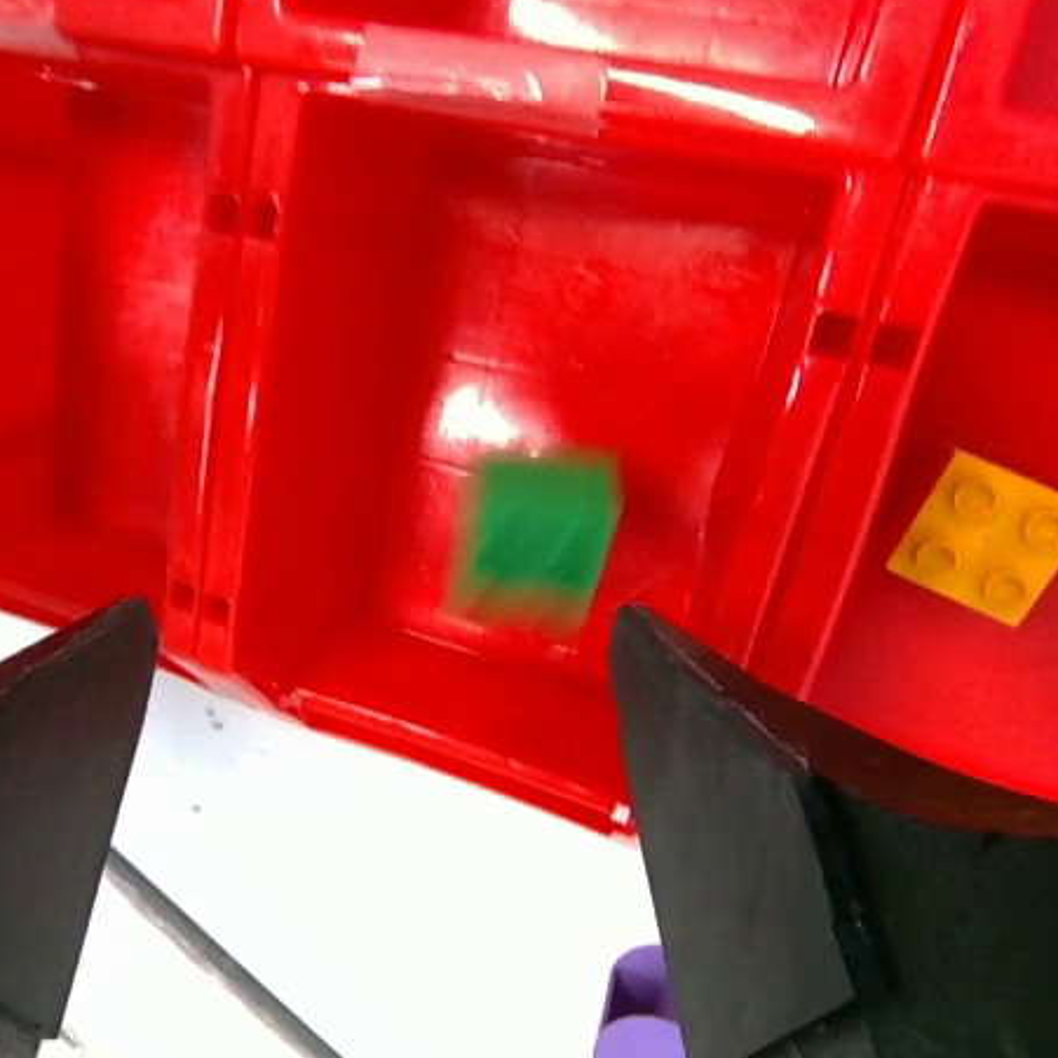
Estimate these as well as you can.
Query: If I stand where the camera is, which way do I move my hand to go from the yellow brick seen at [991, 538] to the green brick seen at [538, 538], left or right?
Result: left
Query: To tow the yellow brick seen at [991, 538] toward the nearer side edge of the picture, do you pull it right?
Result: yes
